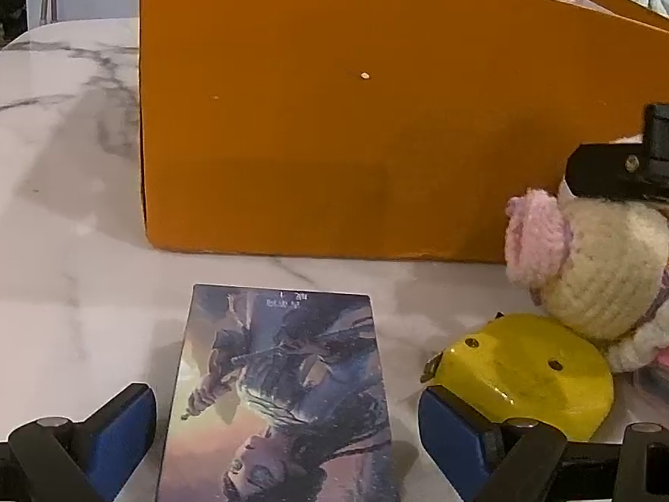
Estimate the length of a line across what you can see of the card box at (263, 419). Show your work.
Physical span ≈ 4.9 cm
Opposite edges: (169, 416), (390, 424)
Span in pixels = √((390 - 169)² + (424 - 416)²) = 221 px
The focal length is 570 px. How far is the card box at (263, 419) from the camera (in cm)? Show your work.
Depth = focal length · physical span / span in pixels = 570 · 4.9 / 221 = 12.6 cm
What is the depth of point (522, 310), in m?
0.20
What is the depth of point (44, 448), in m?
0.09
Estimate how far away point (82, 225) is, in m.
0.22
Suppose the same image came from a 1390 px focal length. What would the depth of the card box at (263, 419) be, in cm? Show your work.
Depth = focal length · physical span / span in pixels = 1390 · 4.9 / 221 = 30.8 cm
